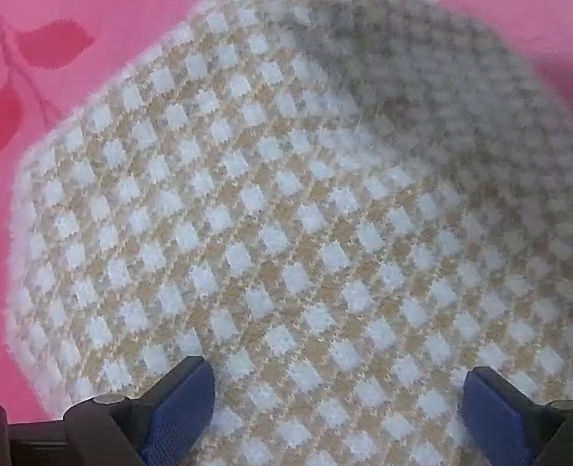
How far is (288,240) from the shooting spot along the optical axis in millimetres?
152

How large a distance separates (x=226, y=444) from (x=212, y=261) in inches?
1.83

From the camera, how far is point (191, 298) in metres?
0.145

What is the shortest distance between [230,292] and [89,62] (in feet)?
0.714

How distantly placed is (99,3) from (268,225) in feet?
0.824

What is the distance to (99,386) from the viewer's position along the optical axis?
136 millimetres

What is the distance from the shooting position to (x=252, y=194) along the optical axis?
0.157m

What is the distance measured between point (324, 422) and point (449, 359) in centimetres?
3.6

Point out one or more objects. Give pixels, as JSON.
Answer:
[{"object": "folded garment", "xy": [338, 213]}]

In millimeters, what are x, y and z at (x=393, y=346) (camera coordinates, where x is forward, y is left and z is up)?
(142, -27, -29)

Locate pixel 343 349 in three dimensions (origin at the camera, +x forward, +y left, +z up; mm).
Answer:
(141, -14, -29)

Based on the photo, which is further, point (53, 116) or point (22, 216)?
point (53, 116)

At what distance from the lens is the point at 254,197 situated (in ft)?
0.513

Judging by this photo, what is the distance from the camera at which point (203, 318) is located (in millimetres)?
143

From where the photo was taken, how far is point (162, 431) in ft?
0.348

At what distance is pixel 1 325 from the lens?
23.2 centimetres

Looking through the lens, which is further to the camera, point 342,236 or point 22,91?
point 22,91
